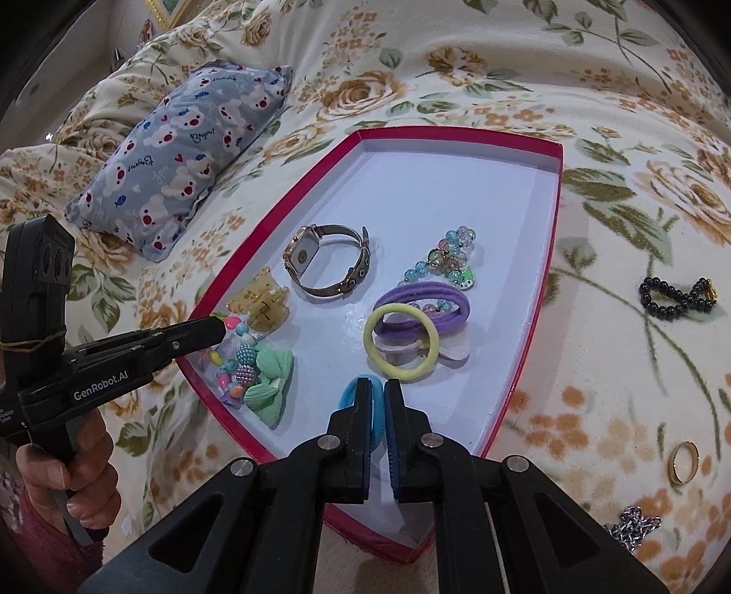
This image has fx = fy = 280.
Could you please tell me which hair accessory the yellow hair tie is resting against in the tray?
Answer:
The purple hair tie.
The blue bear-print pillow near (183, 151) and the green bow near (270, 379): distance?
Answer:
Around 53.7 cm
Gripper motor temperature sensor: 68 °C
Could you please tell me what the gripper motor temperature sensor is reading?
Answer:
The gripper motor temperature sensor is reading 68 °C.
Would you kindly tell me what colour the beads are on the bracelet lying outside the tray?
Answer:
The beads on that bracelet are black.
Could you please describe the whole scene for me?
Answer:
A shallow tray holding a watch, hair accessories and beaded jewellery sits on a floral fabric surface. A few more pieces of jewellery lie to the right of the tray, and a patterned pillow rests behind it on the left. Black gripper jaws reach in from the bottom, and a hand holds another black gripper device at the left.
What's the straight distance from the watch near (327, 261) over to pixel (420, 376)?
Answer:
Around 11.3 cm
